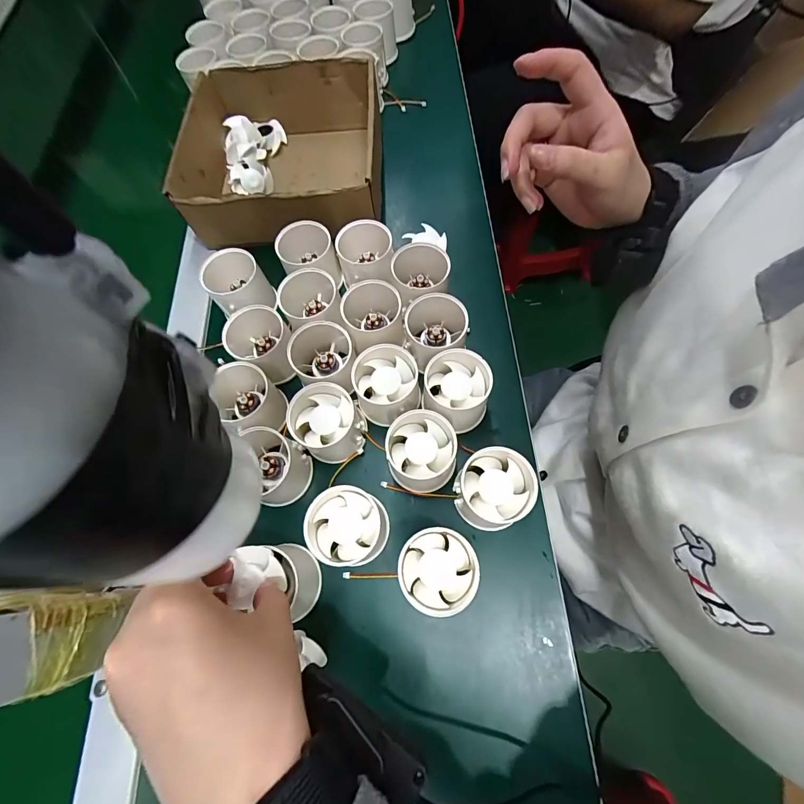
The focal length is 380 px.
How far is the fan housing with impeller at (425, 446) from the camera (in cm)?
29.8
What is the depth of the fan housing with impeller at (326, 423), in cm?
30.5
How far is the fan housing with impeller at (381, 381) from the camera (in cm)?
31.3
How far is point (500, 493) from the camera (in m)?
0.26
